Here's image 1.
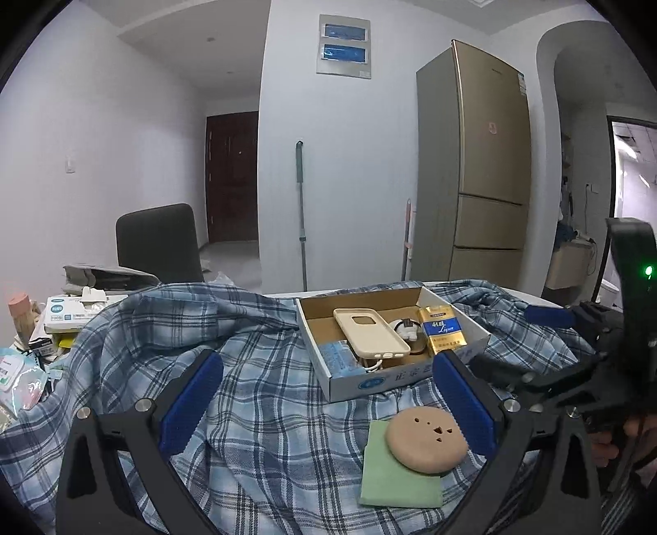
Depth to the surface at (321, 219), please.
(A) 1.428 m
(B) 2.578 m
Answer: A
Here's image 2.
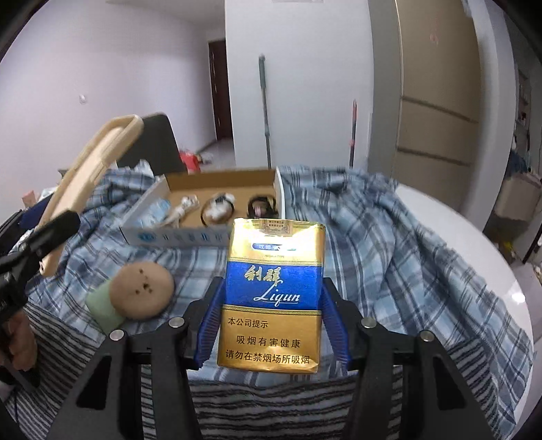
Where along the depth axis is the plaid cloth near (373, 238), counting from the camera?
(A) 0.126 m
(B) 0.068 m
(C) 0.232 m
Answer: C
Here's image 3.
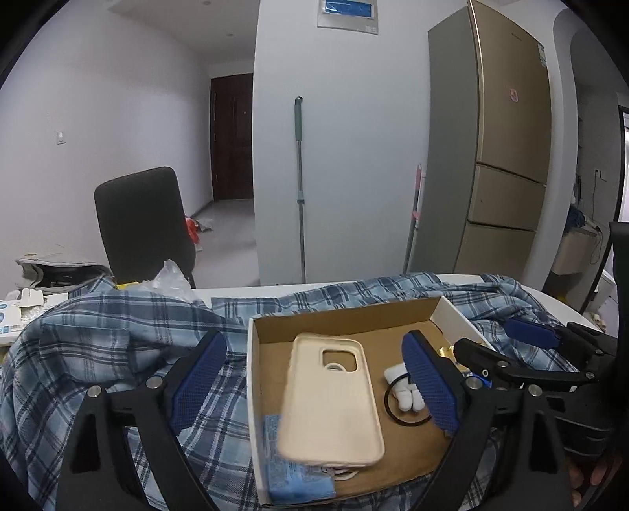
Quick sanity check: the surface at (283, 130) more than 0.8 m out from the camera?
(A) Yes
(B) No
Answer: A
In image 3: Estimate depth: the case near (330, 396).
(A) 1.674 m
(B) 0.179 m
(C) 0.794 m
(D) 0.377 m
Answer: B
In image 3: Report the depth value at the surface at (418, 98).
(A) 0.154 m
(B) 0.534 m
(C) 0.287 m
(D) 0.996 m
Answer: D
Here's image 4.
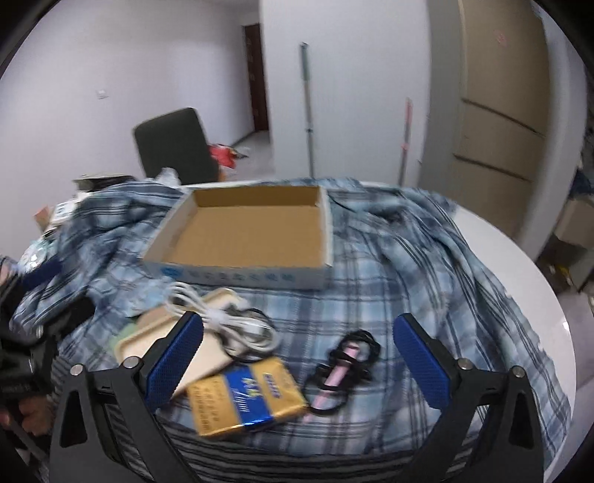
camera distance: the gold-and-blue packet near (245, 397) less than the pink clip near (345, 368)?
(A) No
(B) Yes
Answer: B
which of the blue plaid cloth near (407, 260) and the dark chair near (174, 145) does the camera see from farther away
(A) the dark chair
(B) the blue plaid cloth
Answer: A
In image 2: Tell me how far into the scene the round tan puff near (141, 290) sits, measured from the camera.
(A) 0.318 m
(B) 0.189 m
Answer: B
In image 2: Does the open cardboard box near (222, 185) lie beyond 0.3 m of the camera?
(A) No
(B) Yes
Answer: B
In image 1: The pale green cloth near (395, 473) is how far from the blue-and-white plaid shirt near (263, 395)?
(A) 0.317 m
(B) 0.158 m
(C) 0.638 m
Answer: B
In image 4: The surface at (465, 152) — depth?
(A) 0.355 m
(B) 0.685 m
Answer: B
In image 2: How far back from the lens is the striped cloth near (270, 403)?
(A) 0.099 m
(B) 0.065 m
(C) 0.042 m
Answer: A
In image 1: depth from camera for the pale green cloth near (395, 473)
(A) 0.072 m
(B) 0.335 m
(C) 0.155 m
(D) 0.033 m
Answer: C
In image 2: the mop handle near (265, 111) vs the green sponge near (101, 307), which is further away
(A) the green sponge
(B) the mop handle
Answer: B
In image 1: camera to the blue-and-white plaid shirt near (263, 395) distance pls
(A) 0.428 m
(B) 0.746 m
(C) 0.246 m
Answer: C
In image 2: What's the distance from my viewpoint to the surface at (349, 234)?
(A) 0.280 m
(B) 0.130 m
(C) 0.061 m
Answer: A
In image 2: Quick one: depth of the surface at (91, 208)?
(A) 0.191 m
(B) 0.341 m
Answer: B
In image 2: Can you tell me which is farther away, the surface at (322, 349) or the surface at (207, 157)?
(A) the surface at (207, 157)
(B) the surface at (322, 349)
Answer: A
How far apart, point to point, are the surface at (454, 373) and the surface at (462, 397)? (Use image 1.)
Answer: 0.011 m
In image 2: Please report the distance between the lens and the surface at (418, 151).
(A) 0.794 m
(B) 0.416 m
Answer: A
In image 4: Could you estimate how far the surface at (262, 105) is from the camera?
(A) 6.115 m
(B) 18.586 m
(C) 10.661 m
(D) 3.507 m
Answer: D
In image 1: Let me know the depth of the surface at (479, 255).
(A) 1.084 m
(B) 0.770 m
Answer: A
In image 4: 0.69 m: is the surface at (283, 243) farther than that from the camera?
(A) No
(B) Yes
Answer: A
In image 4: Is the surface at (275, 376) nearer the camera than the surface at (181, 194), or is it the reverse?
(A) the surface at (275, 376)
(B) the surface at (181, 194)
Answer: A
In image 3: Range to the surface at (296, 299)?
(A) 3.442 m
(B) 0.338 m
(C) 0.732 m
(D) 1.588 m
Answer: B
